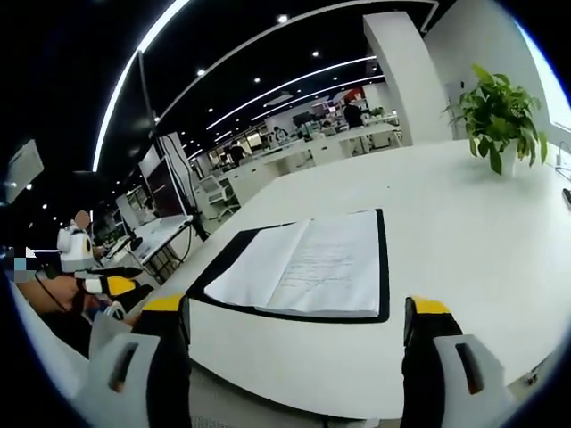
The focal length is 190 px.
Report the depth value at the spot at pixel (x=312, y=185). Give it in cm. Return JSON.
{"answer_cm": 85.9}

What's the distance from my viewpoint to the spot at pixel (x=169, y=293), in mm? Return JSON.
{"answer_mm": 457}

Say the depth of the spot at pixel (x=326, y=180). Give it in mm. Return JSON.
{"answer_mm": 844}

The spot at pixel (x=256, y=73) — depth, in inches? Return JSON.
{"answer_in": 134.4}

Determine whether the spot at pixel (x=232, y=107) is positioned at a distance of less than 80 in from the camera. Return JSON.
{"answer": false}

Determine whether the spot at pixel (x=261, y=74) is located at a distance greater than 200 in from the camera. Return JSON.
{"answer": false}

